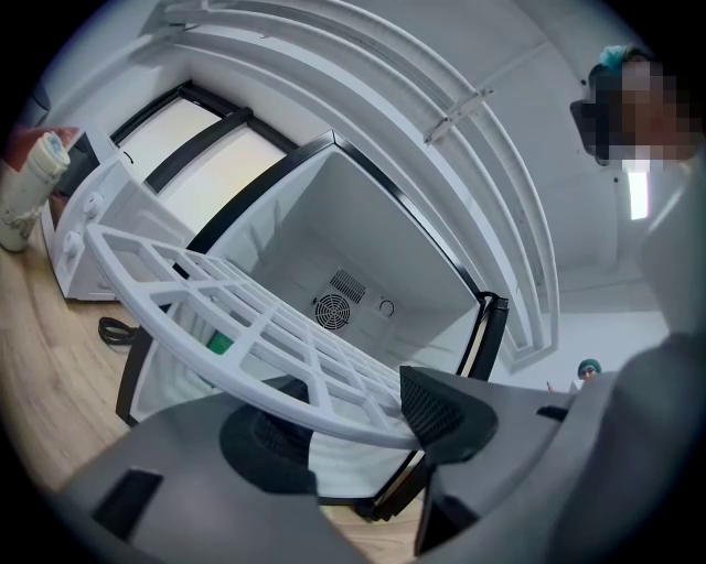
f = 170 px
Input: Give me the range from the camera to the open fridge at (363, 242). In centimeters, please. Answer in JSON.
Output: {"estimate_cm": 32.0}
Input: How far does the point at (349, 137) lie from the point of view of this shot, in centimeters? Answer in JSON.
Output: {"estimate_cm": 69.9}
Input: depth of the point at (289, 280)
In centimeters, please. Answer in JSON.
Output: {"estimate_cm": 34.2}
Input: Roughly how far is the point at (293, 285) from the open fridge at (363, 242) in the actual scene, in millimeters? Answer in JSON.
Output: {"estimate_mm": 173}
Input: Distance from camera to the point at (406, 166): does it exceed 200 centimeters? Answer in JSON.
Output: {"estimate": false}
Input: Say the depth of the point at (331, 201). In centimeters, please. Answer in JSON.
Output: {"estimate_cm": 25.8}
